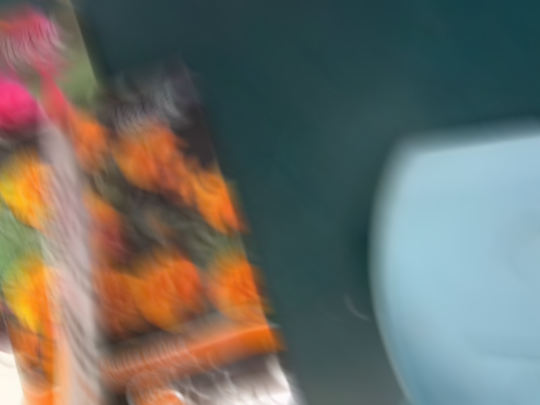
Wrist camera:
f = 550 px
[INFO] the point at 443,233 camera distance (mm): 249
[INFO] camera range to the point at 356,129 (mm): 252
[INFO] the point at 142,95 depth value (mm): 241
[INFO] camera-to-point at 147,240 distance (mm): 243
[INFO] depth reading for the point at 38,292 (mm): 234
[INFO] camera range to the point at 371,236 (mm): 252
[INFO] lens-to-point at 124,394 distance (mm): 241
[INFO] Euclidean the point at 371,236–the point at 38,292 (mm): 144
